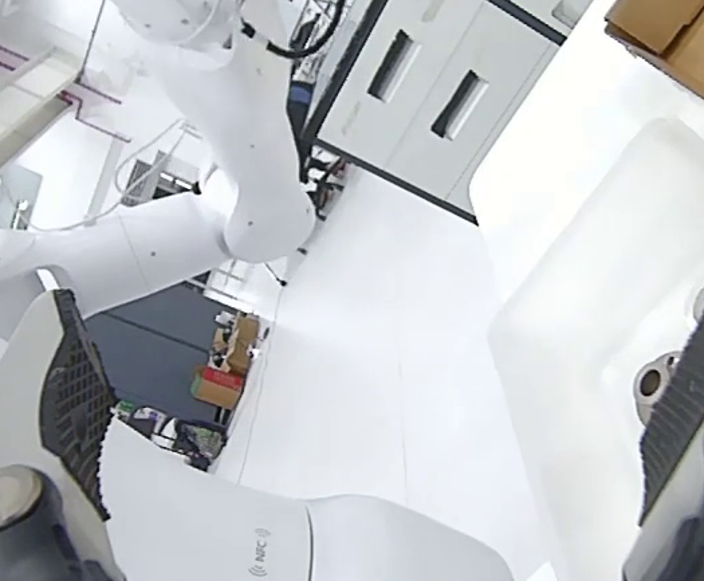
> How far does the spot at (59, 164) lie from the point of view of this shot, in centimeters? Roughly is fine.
Approx. 631 centimeters.
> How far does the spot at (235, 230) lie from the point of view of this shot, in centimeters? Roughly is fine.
Approx. 58 centimeters.
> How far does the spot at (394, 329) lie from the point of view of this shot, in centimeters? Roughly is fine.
Approx. 323 centimeters.
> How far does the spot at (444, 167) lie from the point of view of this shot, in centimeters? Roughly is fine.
Approx. 109 centimeters.
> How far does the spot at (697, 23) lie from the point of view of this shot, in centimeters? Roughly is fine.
Approx. 53 centimeters.
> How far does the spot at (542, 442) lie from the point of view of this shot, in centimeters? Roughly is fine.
Approx. 38 centimeters.
